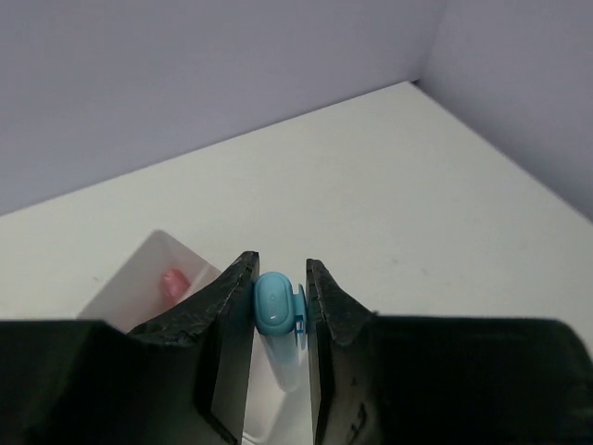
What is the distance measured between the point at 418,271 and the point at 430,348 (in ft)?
1.406

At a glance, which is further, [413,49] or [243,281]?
[413,49]

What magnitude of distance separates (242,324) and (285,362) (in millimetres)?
52

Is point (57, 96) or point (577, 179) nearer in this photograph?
point (57, 96)

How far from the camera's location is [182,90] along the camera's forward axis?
45.6 cm

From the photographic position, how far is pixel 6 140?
38.8 centimetres

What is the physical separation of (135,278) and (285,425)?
0.617 ft

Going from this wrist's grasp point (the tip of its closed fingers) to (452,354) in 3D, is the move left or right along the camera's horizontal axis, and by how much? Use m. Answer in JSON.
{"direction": "right", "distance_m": 0.020}

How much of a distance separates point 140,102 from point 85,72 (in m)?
0.067

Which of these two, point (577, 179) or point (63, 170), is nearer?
point (63, 170)

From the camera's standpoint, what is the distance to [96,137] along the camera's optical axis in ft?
1.443

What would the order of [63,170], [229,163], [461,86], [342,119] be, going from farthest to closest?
1. [461,86]
2. [342,119]
3. [229,163]
4. [63,170]

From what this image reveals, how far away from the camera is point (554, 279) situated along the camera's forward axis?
44.3 cm

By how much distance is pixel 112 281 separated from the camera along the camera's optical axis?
26.0 centimetres

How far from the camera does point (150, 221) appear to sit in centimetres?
45.6

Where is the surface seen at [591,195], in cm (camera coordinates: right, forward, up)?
(43.7, 53.2, 4.5)

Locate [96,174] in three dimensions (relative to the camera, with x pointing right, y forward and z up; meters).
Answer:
(-0.264, 0.477, 0.067)

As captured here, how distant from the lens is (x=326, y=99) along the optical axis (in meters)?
0.611

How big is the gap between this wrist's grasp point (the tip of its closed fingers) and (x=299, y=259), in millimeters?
289

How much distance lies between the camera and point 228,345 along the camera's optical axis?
0.288ft

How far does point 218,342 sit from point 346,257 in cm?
37.5

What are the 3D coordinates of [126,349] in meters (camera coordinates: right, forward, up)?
(-0.019, 0.041, -0.014)

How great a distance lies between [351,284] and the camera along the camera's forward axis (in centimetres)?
42.1

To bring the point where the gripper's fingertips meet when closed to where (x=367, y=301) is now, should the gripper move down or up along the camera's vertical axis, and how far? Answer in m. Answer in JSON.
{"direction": "down", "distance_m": 0.069}

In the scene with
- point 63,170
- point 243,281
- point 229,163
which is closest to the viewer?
point 243,281

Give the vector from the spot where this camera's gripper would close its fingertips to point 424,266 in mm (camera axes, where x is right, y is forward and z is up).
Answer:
(162, 292, -33)

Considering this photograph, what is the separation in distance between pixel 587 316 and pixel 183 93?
554 millimetres
